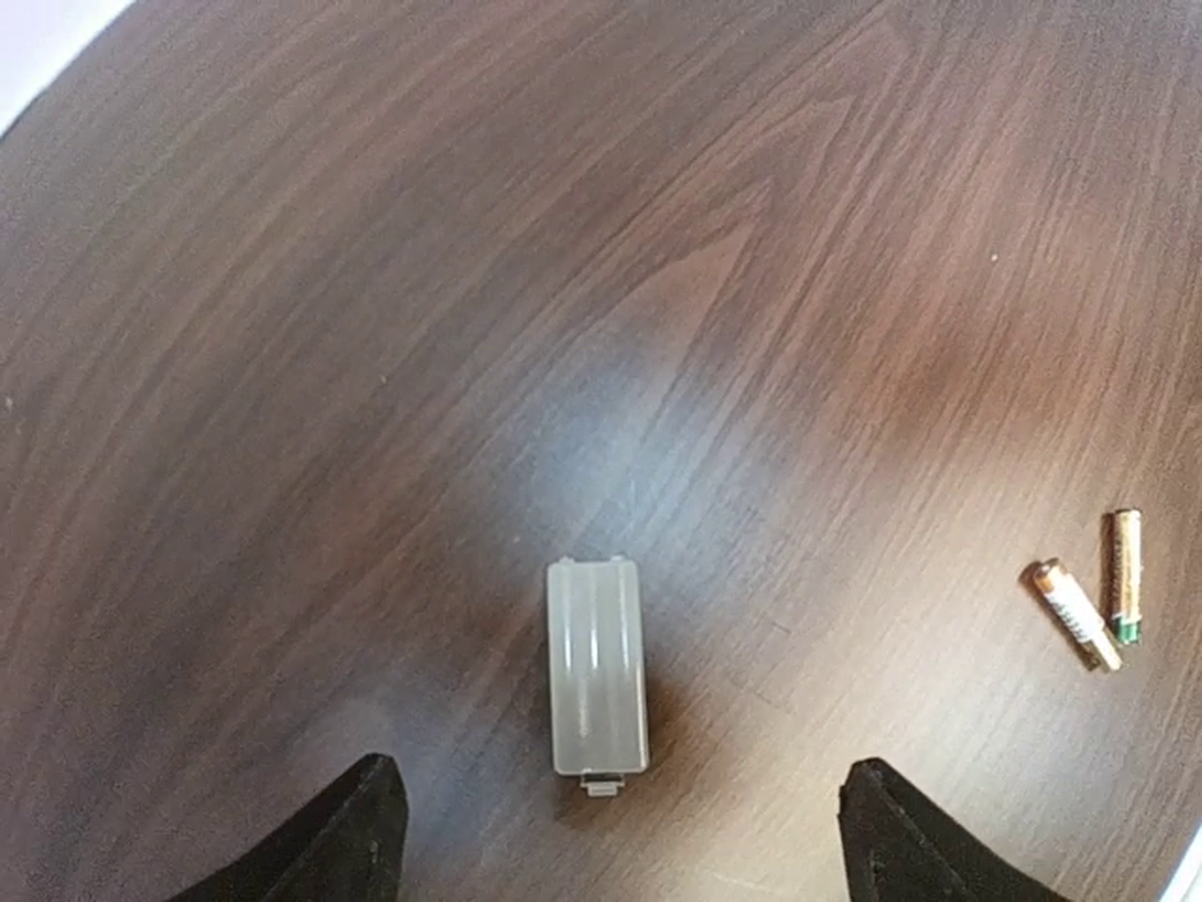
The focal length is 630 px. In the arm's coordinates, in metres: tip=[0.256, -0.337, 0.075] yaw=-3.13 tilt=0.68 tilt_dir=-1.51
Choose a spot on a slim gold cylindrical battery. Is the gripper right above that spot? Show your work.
Slim gold cylindrical battery: pixel (1124, 521)
Where the gripper would land: (632, 738)
Gap right in the picture ≈ 0.163 m
Gap up in the picture ≈ 0.052 m
Picture right, in the arm's axes = (cos(yaw), sin(yaw)) = (cos(-3.13), sin(-3.13)) = (-1.000, -0.012)
Picture up, in the arm's axes = (-sin(yaw), cos(yaw)) = (0.012, -1.000)
Move = gap right × picture right + gap up × picture up = 0.163 × (-1.000, -0.012) + 0.052 × (0.012, -1.000) = (-0.162, -0.054) m
New position = tip + move = (0.256, -0.337) + (-0.162, -0.054) = (0.094, -0.391) m
Length of the move = √((-0.162)² + (-0.054)²) = 0.171 m
Lined up (within 0.02 m)? 0.171 ≥ 0.02, so no
